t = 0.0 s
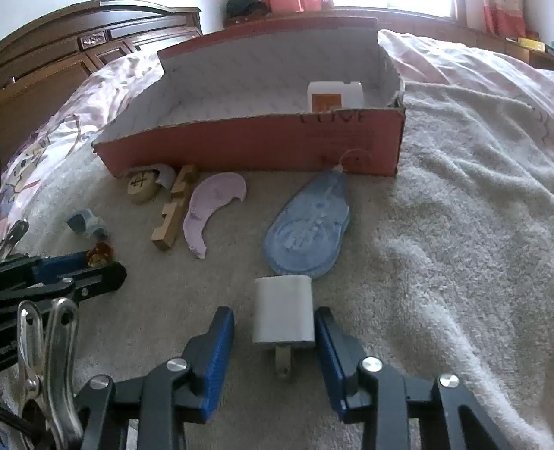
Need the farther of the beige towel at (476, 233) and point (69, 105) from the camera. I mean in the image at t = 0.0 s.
point (69, 105)

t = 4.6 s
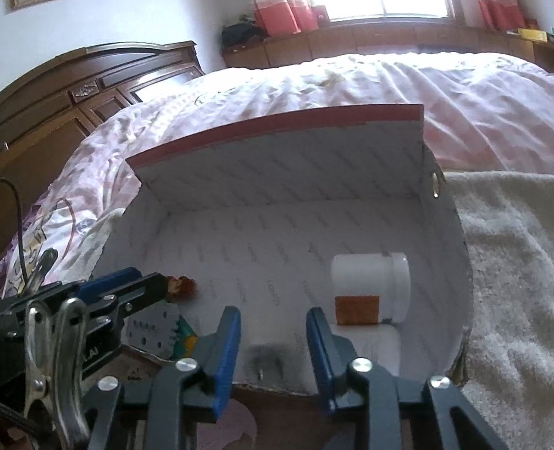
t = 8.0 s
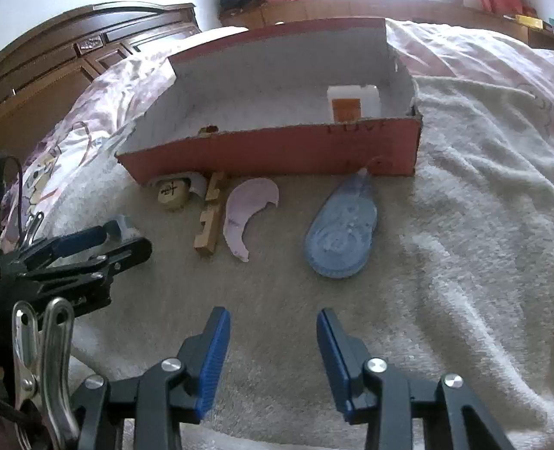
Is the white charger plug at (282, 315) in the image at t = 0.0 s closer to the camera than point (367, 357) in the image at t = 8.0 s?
no

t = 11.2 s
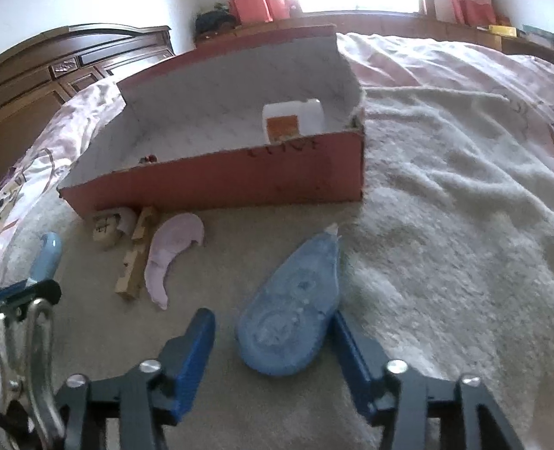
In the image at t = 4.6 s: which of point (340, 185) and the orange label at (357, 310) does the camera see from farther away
point (340, 185)

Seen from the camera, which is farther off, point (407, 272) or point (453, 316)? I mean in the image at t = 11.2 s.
point (407, 272)

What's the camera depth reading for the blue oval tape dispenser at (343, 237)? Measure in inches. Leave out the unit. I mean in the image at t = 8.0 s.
6.1

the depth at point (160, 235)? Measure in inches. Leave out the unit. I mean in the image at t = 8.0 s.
8.3

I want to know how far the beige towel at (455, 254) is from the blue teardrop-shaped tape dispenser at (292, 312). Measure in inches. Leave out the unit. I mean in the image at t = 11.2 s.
3.9

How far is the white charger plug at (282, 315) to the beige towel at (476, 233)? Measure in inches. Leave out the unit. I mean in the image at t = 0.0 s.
5.1

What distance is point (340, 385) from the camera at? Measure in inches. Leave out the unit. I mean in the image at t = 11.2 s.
3.9

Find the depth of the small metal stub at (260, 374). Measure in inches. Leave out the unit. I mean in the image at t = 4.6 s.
5.8

